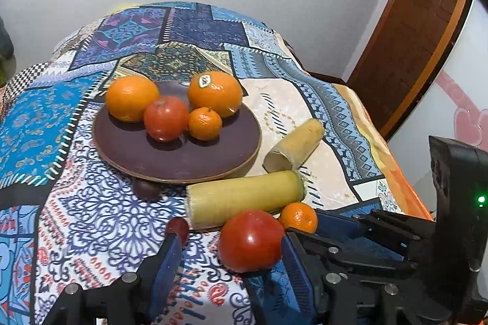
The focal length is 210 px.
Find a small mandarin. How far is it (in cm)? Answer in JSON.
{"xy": [205, 123], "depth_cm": 20.7}
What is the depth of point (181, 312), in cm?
11.0
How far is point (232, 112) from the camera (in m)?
0.24
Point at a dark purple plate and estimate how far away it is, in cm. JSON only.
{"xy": [123, 154], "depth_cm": 17.9}
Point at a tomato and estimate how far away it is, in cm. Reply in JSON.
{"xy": [166, 118], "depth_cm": 18.4}
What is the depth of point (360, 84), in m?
1.70
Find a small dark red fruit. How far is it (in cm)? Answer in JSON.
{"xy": [179, 227], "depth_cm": 14.6}
